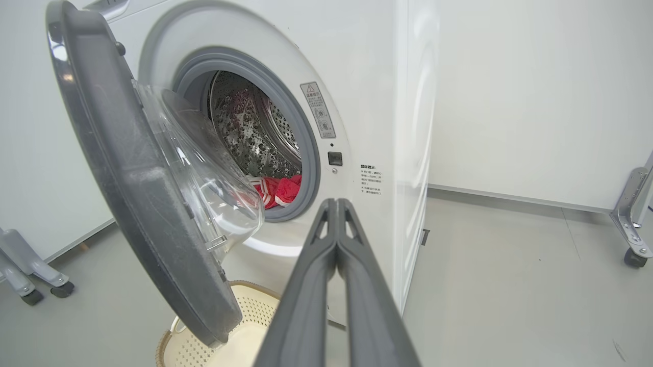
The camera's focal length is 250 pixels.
Q: the depth at point x=375, y=32?
A: approx. 24.2 centimetres
Q: How far away from the viewer does point x=107, y=132 sit?
A: approx. 15.6 centimetres
Q: Work out how far point x=279, y=31 is from the camera's viewpoint.
A: approx. 28.4 centimetres
Q: How much more distant than point x=296, y=115 is point x=479, y=214?
A: approx. 55.4 centimetres
Q: From this vantage point, how far off is point x=215, y=113?
A: approx. 50.3 centimetres
